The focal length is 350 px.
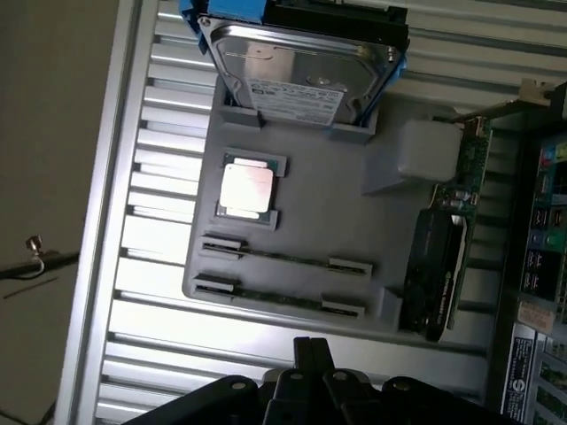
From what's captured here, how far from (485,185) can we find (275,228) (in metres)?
0.195

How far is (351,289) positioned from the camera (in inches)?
12.06

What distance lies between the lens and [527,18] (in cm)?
31.2

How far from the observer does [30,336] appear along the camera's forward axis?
125.4 cm

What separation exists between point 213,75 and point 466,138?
0.222 m

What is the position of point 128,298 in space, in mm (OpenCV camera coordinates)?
(-145, 77, 324)

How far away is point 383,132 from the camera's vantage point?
1.016 ft

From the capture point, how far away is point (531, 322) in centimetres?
27.6

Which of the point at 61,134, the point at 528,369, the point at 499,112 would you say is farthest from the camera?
the point at 61,134

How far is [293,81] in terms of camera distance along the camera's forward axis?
0.210m

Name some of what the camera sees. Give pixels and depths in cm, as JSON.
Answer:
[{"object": "grey holder tray", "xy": [337, 222], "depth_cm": 30.8}, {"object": "square silver processor", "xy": [246, 188], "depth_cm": 29.7}, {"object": "hard drive", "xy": [301, 66], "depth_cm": 18.9}, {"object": "upright expansion card", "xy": [443, 266], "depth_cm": 23.5}]

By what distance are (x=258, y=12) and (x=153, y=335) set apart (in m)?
0.281

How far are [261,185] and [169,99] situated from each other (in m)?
0.122

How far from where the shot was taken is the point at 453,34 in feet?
1.037

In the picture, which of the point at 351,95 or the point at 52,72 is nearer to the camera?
the point at 351,95

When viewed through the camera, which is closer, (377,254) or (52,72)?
(377,254)

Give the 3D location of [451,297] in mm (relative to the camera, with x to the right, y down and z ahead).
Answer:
(114, 55, 235)

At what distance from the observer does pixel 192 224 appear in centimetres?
31.3
